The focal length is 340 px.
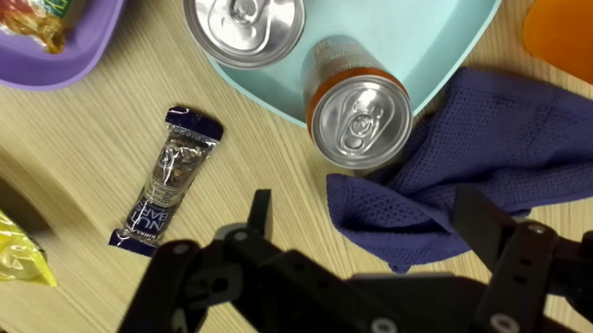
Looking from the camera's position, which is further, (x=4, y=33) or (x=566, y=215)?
(x=566, y=215)

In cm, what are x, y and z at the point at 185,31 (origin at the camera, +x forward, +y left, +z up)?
(25.3, 8.6, 9.9)

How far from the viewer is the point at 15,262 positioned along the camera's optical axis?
28.1cm

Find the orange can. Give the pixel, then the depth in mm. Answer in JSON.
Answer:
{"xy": [358, 121], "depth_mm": 179}

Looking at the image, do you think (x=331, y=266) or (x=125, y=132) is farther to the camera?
(x=331, y=266)

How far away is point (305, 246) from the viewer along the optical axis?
35.7 centimetres

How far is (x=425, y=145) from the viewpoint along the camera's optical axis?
27.0 cm

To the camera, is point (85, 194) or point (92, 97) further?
point (85, 194)

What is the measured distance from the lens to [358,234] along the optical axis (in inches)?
10.72

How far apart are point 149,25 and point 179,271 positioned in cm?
21.9

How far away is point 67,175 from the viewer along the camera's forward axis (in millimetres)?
305

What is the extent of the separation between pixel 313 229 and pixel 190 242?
247 millimetres

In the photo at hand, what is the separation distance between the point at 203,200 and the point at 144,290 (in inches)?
9.58

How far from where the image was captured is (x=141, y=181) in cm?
31.2

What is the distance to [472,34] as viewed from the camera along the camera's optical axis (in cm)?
23.8

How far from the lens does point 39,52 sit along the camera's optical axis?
0.253m

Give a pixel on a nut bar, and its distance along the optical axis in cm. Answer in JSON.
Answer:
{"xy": [162, 185], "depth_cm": 28.8}

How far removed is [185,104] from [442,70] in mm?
204

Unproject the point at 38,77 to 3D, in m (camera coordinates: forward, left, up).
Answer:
(0.244, 0.188, 0.061)

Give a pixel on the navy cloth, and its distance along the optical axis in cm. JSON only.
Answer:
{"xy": [510, 138], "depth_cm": 29.2}
